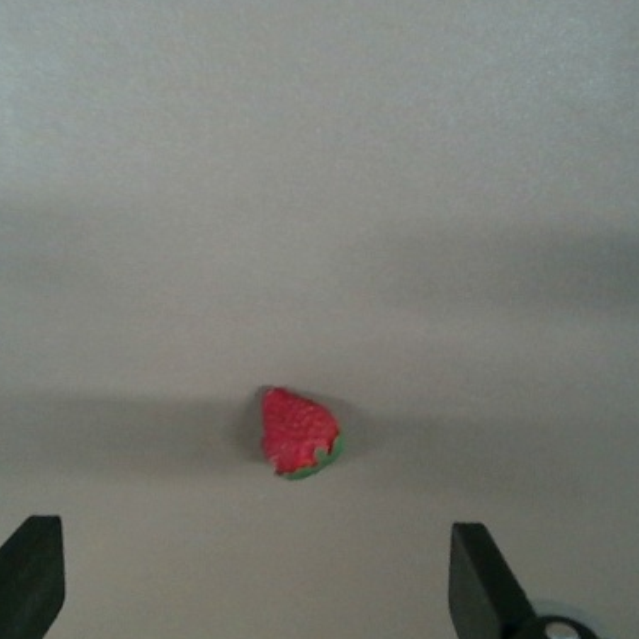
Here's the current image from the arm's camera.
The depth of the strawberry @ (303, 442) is 9.9 inches.
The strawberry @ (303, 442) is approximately 1.1 inches in width.
